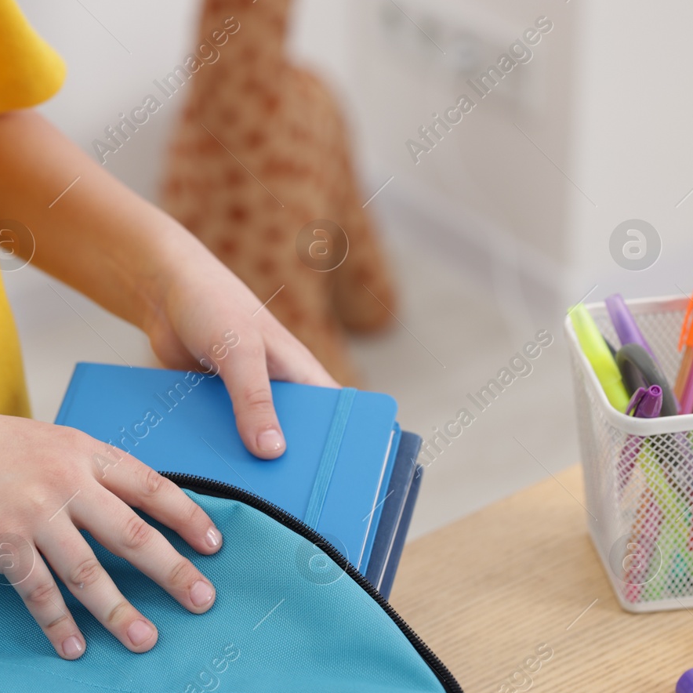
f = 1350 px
the blue notebook at column 307, row 477 z-depth: 54.0 cm
the spot at column 390, row 513 z-depth: 54.6 cm
the spot at column 633, row 624 z-depth: 55.9 cm
the spot at column 157, row 622 z-depth: 49.1 cm
